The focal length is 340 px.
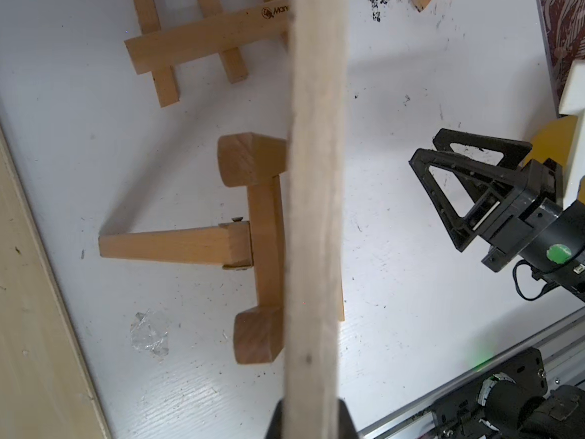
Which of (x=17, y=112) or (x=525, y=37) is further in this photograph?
(x=525, y=37)

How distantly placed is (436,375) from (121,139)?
18.36 inches

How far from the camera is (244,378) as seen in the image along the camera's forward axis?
1.224 feet

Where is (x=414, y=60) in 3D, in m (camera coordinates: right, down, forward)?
(0.161, -0.196, 0.440)

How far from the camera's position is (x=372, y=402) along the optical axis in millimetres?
417

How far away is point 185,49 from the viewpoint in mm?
316

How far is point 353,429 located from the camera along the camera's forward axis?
80 millimetres

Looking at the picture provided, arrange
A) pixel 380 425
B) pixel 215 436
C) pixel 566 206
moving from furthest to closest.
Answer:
1. pixel 380 425
2. pixel 215 436
3. pixel 566 206

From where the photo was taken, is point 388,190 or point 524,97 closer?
point 388,190

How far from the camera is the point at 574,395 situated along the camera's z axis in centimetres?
36.3

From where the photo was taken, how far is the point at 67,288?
329 mm

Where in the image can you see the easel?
(261,242)

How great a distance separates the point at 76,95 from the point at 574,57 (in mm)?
710

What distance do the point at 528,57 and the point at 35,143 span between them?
2.104 feet

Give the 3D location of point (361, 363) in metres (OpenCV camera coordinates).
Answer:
(0.087, 0.168, 0.414)

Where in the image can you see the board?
(315, 139)

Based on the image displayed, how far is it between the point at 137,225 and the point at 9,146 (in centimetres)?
12.4

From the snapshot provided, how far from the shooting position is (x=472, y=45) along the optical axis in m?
0.467

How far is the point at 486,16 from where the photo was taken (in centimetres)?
47.5
